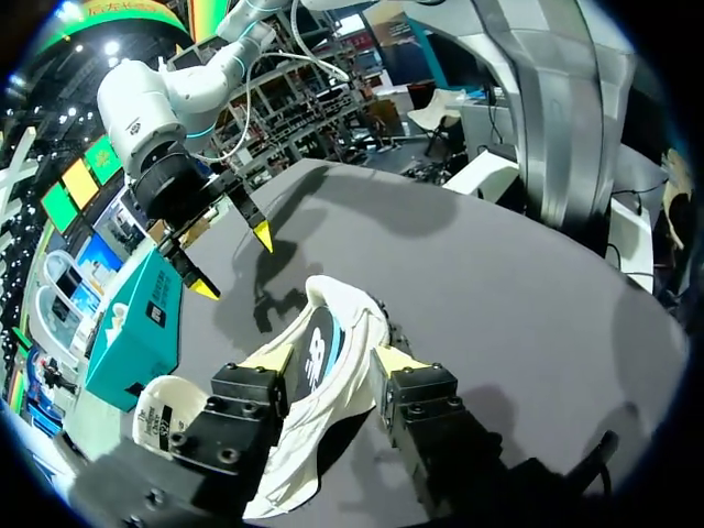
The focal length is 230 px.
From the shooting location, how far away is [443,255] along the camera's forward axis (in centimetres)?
28.7

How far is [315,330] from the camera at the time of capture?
190 mm

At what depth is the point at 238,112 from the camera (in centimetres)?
165.8

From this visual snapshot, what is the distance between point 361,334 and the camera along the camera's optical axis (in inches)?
6.24

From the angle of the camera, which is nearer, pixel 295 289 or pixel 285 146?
pixel 295 289

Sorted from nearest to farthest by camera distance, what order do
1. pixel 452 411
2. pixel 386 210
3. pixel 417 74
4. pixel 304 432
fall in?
pixel 452 411 → pixel 304 432 → pixel 386 210 → pixel 417 74

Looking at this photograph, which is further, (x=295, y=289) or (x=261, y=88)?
(x=261, y=88)

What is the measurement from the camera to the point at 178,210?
214 millimetres

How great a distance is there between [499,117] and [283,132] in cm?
195.7

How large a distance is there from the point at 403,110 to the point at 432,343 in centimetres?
431.1

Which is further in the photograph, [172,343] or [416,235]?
[172,343]

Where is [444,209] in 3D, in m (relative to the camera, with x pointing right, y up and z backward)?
(0.163, 0.087, -0.346)

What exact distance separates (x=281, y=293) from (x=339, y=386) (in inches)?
9.85

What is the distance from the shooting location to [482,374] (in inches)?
6.79

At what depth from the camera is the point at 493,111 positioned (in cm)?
66.5

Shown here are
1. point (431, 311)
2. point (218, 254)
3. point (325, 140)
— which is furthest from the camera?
point (325, 140)

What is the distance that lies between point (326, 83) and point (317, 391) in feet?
9.367

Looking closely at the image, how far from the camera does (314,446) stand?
127mm

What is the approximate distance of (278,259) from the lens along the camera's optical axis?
442 millimetres

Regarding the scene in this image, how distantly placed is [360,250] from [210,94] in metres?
0.357

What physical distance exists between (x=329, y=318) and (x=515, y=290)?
0.206m

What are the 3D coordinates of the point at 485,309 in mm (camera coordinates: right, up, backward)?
(152, -50, -214)

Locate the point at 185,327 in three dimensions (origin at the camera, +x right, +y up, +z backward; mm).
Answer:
(-357, -144, -422)
